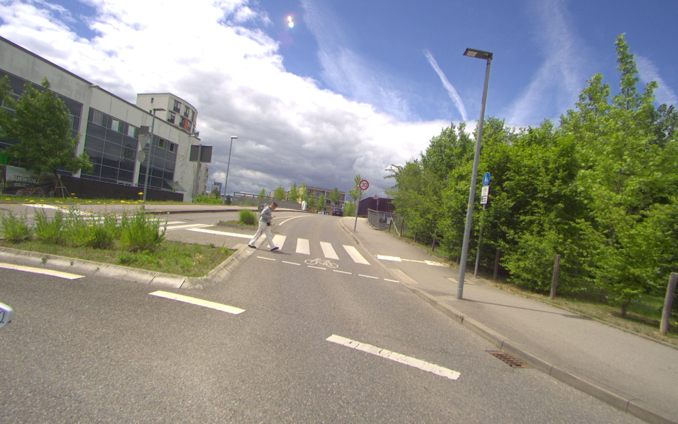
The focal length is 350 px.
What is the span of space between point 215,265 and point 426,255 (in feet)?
32.6

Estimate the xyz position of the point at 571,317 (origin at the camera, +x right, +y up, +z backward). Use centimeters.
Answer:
(454, -181, -686)

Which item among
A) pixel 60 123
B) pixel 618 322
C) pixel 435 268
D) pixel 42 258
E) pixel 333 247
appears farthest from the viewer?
pixel 60 123

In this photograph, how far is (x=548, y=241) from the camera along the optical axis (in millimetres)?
9104

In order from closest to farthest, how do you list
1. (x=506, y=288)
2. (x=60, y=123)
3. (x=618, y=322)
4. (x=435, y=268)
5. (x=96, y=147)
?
(x=618, y=322)
(x=506, y=288)
(x=435, y=268)
(x=60, y=123)
(x=96, y=147)

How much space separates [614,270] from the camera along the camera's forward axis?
721cm

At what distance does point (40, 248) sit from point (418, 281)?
831 cm

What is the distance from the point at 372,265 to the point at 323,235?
7323 millimetres

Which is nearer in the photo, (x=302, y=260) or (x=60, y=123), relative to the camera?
(x=302, y=260)

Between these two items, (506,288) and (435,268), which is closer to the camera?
(506,288)

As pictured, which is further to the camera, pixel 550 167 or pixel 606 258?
pixel 550 167

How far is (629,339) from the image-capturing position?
561cm

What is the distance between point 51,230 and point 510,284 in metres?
11.5

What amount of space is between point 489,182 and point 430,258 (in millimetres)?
4152

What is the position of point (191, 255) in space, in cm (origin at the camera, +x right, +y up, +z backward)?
(-338, -75, -787)

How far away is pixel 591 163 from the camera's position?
10.9 metres

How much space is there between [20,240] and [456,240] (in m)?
11.9

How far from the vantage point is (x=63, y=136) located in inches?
846

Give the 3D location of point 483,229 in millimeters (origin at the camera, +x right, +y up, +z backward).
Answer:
(4369, -247, -10650)

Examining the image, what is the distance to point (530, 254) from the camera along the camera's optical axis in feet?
32.0

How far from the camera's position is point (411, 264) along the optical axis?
12.4 meters

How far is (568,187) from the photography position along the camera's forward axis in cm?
980

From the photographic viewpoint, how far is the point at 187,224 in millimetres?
15606
